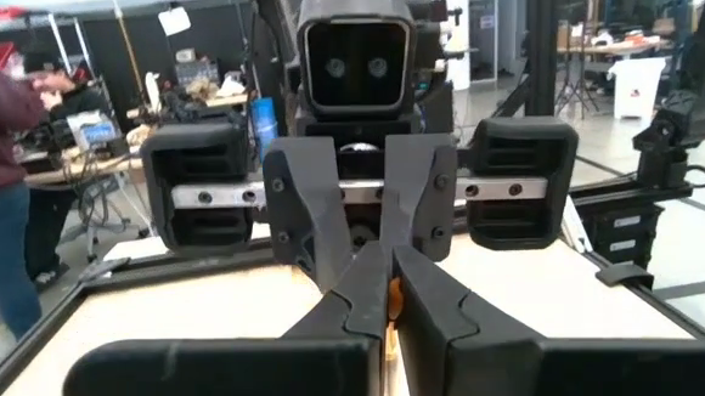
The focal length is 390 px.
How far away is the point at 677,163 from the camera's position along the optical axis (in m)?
0.648

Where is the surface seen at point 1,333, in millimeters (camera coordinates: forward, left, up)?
(2019, 1812, -701)

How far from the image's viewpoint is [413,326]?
0.078 metres

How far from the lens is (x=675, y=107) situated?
61.0 cm

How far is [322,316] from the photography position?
0.066 metres

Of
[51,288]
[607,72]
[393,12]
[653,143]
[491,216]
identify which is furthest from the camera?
[607,72]

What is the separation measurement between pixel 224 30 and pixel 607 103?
420.7cm

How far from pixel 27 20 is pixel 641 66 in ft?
19.229

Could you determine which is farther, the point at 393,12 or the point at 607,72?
the point at 607,72

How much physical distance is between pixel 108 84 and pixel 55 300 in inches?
97.18

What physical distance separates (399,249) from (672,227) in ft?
8.898

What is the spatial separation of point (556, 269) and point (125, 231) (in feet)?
9.962

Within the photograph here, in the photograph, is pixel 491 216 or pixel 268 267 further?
pixel 268 267

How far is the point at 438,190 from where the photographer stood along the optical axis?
162mm

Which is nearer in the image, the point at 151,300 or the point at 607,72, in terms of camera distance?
the point at 151,300

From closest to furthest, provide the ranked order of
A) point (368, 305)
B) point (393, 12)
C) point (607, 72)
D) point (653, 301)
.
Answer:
point (368, 305) < point (393, 12) < point (653, 301) < point (607, 72)

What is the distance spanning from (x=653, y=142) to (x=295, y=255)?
2.373ft

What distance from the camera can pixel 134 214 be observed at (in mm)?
2908

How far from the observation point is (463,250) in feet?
1.945

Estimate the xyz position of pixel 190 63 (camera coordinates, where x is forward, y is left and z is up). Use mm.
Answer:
(3841, 1596, 1319)

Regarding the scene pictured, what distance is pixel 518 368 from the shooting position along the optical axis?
0.038 metres

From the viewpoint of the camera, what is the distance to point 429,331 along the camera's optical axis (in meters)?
0.066

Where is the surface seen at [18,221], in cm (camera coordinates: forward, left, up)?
(146.7, 125.6, -9.0)
